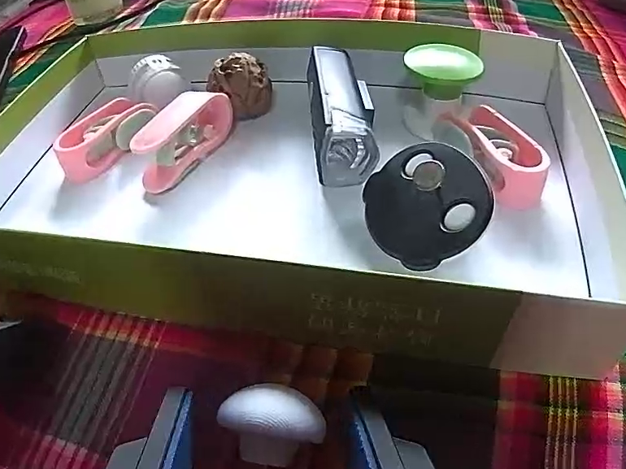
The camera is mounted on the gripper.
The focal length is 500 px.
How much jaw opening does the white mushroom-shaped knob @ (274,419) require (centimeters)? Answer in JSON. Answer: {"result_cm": 1.9}
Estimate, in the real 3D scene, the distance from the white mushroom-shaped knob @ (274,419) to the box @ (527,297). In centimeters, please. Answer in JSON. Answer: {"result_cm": 6.3}
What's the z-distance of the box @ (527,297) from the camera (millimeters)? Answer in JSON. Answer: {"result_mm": 101}
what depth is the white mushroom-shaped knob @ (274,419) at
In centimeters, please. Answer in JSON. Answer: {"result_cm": 10.9}
